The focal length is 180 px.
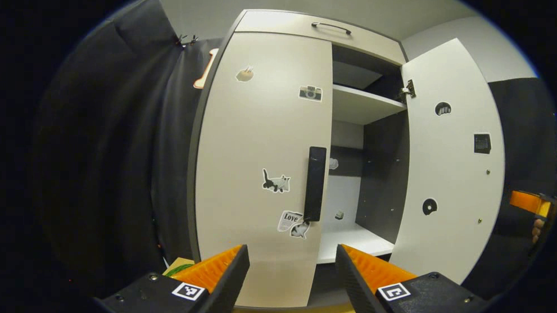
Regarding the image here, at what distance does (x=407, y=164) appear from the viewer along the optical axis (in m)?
0.38

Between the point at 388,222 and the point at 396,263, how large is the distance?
0.15 metres

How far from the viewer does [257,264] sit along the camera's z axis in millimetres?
313

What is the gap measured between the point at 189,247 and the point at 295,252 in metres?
0.68

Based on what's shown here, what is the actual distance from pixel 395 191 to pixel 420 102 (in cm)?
28.5

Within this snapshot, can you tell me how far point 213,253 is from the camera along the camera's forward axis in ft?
1.00

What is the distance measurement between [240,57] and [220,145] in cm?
22.6

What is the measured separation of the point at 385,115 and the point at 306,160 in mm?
361

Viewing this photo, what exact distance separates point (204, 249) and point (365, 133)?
677 millimetres

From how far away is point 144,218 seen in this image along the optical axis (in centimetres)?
59.2

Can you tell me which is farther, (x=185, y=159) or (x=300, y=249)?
(x=185, y=159)

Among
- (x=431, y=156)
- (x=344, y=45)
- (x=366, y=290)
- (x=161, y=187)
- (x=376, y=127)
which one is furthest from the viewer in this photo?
(x=161, y=187)

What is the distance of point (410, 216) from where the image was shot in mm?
326

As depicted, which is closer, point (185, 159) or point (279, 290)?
point (279, 290)

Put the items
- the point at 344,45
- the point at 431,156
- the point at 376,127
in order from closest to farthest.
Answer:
the point at 431,156, the point at 344,45, the point at 376,127

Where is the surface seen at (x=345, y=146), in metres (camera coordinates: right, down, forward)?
(0.254, -0.046, 0.647)

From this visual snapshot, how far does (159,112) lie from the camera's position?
27.13 inches

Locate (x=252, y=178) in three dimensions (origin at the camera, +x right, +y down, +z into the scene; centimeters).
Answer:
(-4.7, 4.4, 31.7)

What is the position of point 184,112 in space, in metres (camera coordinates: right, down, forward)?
(-0.424, -0.232, 0.712)

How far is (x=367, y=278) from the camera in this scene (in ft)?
0.24

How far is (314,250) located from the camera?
326 millimetres

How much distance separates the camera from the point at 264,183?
1.044ft

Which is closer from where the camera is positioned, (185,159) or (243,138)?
(243,138)
